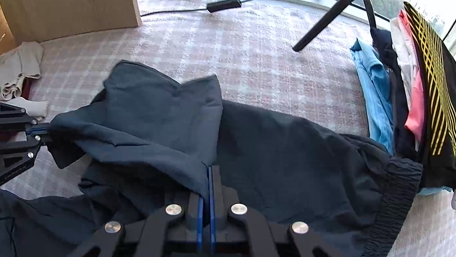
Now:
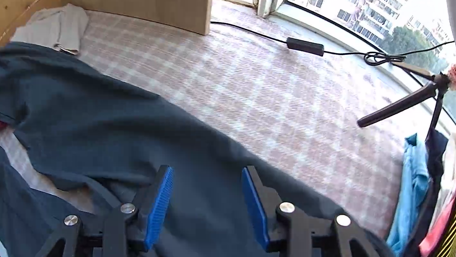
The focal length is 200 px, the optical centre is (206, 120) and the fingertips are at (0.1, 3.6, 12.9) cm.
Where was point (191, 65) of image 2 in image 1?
[131, 51]
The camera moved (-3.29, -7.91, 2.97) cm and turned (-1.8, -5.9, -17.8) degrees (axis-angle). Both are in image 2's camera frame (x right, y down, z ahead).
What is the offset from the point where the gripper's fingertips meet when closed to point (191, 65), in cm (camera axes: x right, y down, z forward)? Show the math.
Match in image 1: (131, 51)
Lens distortion: too large to triangulate
Depth ≈ 30.1 cm
Right of the camera ≈ -2.2 cm
Down from the camera ≈ -8.5 cm
Offset = (right, down, depth) - fingertips = (-2.2, -8.5, 30.1) - (0.1, 3.6, 12.9) = (-2.3, -12.1, 17.2) cm
Between the fingers? no
